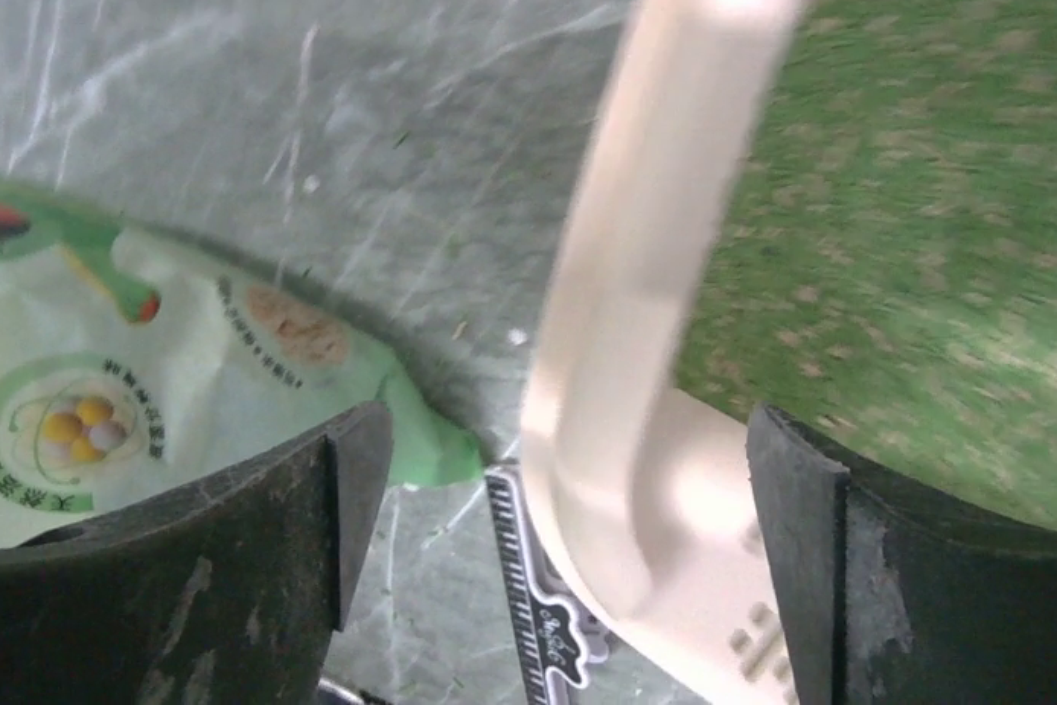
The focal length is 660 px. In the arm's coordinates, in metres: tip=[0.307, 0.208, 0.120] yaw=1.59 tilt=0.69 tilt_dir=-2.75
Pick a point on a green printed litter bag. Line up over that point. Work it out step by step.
Green printed litter bag: pixel (136, 369)
Where the gripper would land: (591, 395)
Error right in the image ≈ -0.119 m
Error up in the image ≈ 0.003 m
Image right, in the arm's axes = (cos(yaw), sin(yaw)) = (cos(1.59), sin(1.59)) = (-0.019, 1.000)
Image up, in the arm's axes = (-sin(yaw), cos(yaw)) = (-1.000, -0.019)
Move = error right × image right + error up × image up = -0.119 × (-0.019, 1.000) + 0.003 × (-1.000, -0.019) = (-0.001, -0.119) m
Target = tip + move = (0.307, 0.208) + (-0.001, -0.119) = (0.306, 0.089) m
Length of the move = √((-0.001)² + (-0.119)²) = 0.119 m
Already lined up (within 0.02 m)? 0.119 ≥ 0.02, so no
